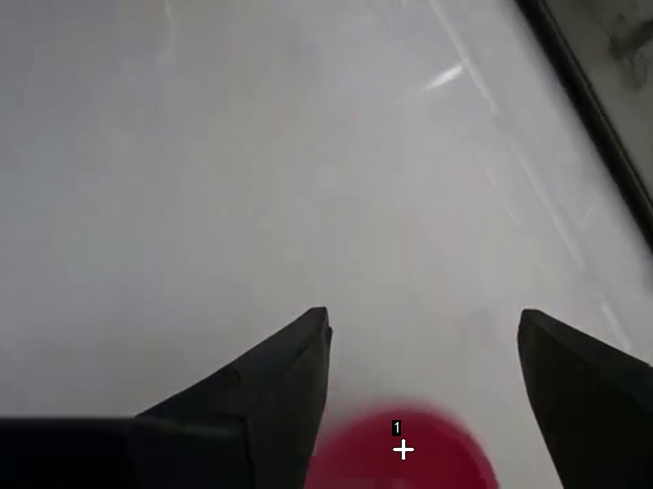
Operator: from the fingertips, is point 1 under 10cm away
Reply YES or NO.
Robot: NO.
